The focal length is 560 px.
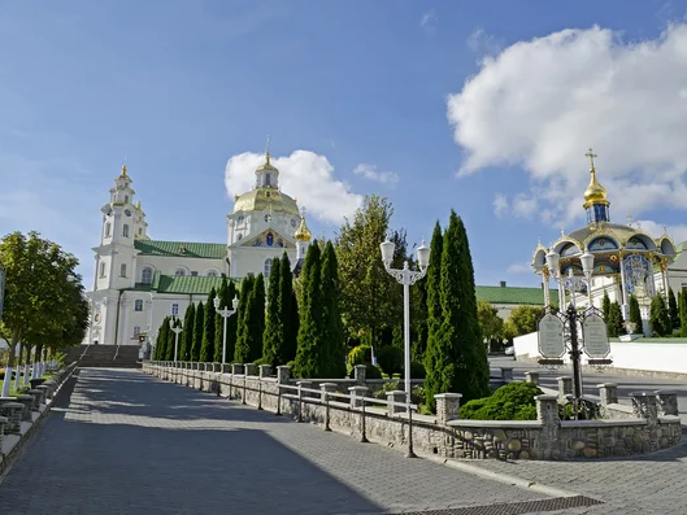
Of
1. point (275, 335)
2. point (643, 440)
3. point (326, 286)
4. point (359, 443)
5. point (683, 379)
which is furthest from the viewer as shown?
point (683, 379)

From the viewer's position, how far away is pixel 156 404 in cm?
2128

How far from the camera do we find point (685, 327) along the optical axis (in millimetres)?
35760

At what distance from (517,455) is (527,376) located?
789cm

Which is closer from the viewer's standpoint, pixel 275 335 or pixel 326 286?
pixel 326 286

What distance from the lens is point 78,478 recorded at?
838 cm

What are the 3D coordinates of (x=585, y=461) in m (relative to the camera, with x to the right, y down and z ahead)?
(4.03, 3.40, 9.30)

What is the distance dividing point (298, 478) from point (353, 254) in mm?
20195

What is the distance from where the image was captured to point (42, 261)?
23143mm

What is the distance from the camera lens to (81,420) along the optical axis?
15.8m

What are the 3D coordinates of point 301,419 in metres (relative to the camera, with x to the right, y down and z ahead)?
(-1.17, 4.62, 16.09)

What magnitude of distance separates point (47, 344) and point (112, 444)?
1209 inches

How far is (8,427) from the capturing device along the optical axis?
34.3ft

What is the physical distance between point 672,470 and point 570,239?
1577 inches

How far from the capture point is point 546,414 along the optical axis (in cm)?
952

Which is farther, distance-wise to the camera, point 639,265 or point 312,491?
point 639,265

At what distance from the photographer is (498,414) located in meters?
10.2

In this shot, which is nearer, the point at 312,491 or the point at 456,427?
the point at 312,491

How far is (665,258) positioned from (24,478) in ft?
157

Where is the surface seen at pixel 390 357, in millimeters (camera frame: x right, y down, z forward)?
(2185, 4657, 26209)

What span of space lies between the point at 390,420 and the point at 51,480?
6.18 meters

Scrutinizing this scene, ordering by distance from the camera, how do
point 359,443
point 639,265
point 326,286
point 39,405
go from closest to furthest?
point 359,443, point 39,405, point 326,286, point 639,265

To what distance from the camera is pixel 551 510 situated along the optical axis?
6539 mm
